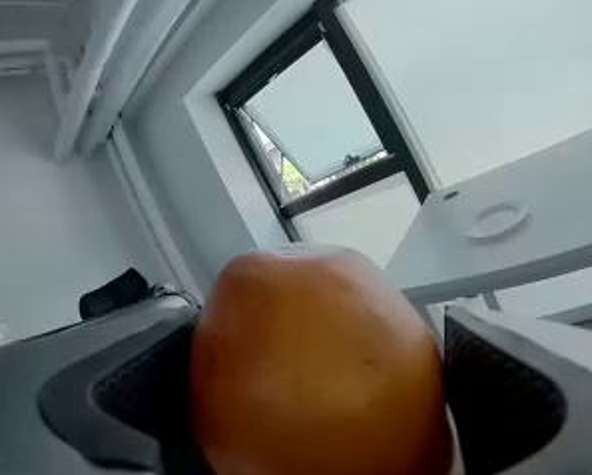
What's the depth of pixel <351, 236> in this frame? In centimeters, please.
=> Somewhere near 175.6 centimeters.
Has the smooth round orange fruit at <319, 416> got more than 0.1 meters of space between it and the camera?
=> No
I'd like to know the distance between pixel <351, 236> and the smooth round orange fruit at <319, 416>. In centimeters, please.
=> Roughly 171.1 centimeters in a straight line.
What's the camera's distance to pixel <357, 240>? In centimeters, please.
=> About 174.7 centimeters from the camera.
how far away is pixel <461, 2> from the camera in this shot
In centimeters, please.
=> 88.6 centimeters.
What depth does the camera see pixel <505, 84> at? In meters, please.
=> 0.968 meters.
